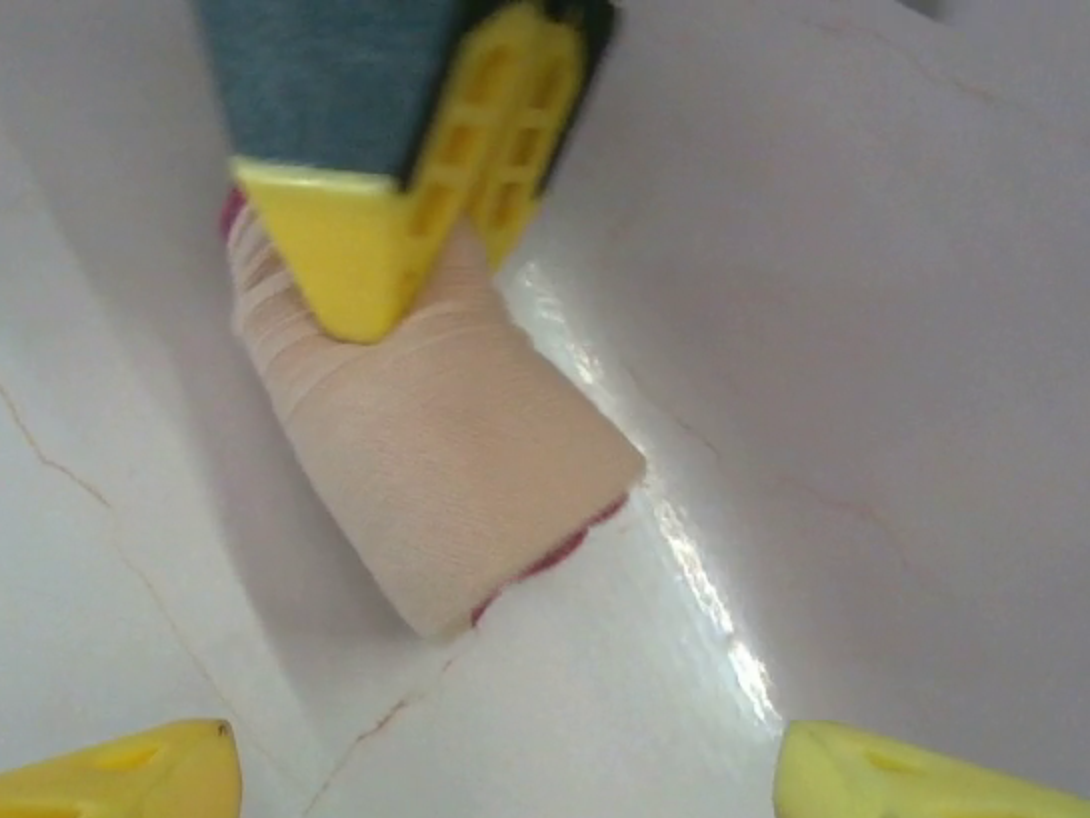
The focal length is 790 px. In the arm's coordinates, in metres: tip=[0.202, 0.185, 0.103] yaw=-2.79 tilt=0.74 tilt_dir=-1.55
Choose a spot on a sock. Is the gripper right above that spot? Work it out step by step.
Sock: at (453, 481)
Spot straight below the gripper: (394, 713)
Offset right in the picture ≈ 0.001 m
Offset up in the picture ≈ 0.043 m
Picture right, in the arm's axes = (cos(yaw), sin(yaw)) = (cos(-2.79), sin(-2.79)) = (-0.939, -0.344)
Picture up, in the arm's axes = (-sin(yaw), cos(yaw)) = (0.344, -0.939)
Move = offset right × picture right + offset up × picture up = 0.001 × (-0.939, -0.344) + 0.043 × (0.344, -0.939) = (0.014, -0.041) m
New position = tip + move = (0.202, 0.185) + (0.014, -0.041) = (0.216, 0.144) m
Distance to move = √(0.014² + (-0.041)²) = 0.043 m
Lined up (within 0.02 m)? 0.043 ≥ 0.02, so no
